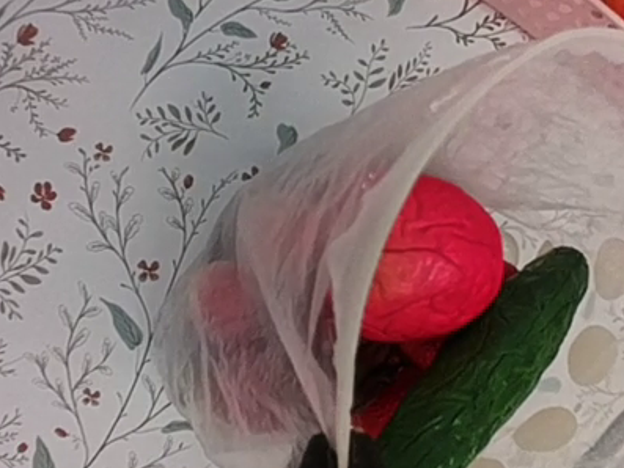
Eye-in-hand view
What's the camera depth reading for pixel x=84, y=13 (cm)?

30.1 cm

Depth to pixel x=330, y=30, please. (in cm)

32.5 cm

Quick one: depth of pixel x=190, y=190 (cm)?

31.1 cm

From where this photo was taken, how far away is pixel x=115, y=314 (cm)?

30.2 cm

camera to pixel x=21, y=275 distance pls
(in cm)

29.4 cm

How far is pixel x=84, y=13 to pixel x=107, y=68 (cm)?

4.3 cm

